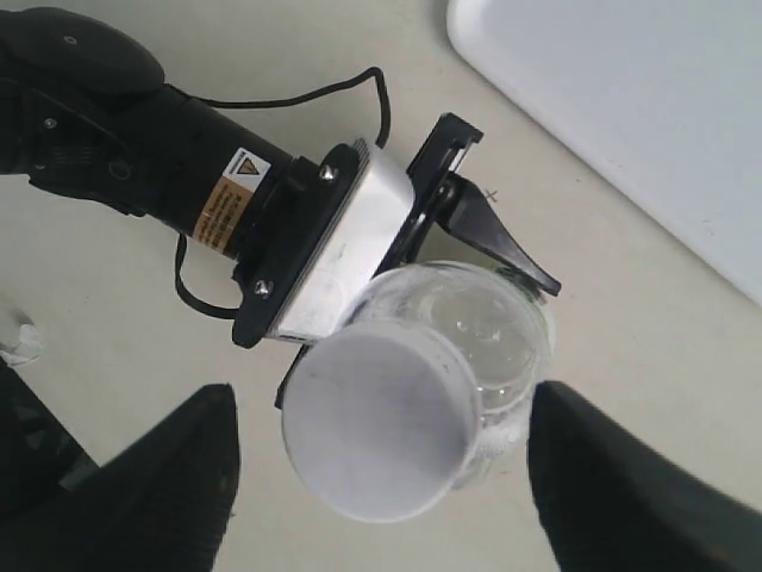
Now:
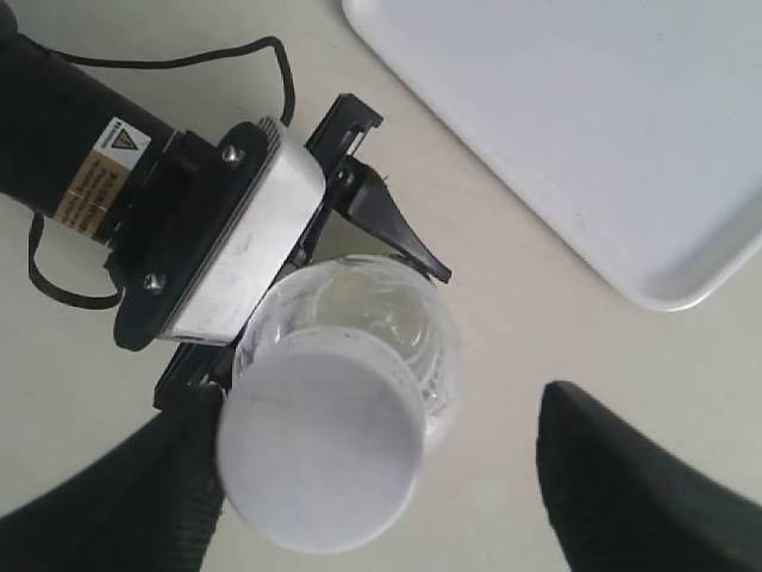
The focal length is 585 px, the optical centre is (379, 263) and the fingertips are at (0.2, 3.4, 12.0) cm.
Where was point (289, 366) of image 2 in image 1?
[344, 347]
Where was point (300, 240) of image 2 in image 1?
[395, 250]
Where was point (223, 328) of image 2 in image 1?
[321, 330]
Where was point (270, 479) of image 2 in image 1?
[327, 447]
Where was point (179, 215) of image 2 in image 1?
[286, 228]
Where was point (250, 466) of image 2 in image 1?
[310, 433]
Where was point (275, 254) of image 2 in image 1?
[367, 262]
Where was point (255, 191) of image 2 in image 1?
[347, 204]
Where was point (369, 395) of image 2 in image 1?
[412, 377]
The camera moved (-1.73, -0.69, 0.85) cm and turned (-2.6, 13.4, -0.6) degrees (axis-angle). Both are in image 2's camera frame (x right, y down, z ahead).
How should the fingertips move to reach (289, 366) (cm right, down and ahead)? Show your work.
Match in image 1: (344, 347)
Lens distortion: small
Without the rotation = (344, 347) rotated by (2.6, -13.4, 0.6) degrees = (202, 322)
Shift in x = 202 - 289 = -87 px
Pixels from centre = 202 - 379 = -177 px
Depth = (focal length * move right - pixels from centre * move ahead) / shift = (585 * (-1.73) - (-177) * 0.85) / (-87) = (-1012.05 - (-150.45)) / (-87) = -861.6 / (-87) = 9.9 cm
Right of the camera = (x - centre x) * depth / focal length = (289 - 379) * 9.9 / 585 = -1.5 cm
Down from the camera = (y - centre y) * depth / focal length = (366 - 263) * 9.9 / 585 = 1.7 cm
From the fingertips = (right, down, depth) - fingertips = (-1.5, 1.7, 9.9) - (0.2, 3.4, 12.0) = (-1.7, -1.7, -2.1) cm
If I closed now, would that point be between the fingertips? no
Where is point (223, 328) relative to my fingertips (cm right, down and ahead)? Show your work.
Match in image 1: (321, 330)
Lens distortion: small
Without the rotation = (321, 330) rotated by (2.6, -13.4, 0.6) degrees = (177, 305)
Shift in x = 177 - 223 = -46 px
Pixels from centre = 177 - 379 = -202 px
Depth = (focal length * move right - pixels from centre * move ahead) / shift = (585 * (-1.73) - (-202) * 0.85) / (-46) = (-1012.05 - (-171.7)) / (-46) = -840.35 / (-46) = 18.3 cm
Right of the camera = (x - centre x) * depth / focal length = (223 - 379) * 18.3 / 585 = -4.9 cm
Down from the camera = (y - centre y) * depth / focal length = (328 - 263) * 18.3 / 585 = 2.0 cm
From the fingertips = (right, down, depth) - fingertips = (-4.9, 2.0, 18.3) - (0.2, 3.4, 12.0) = (-5.1, -1.4, 6.3) cm
If I closed now, would that point be between the fingertips? no
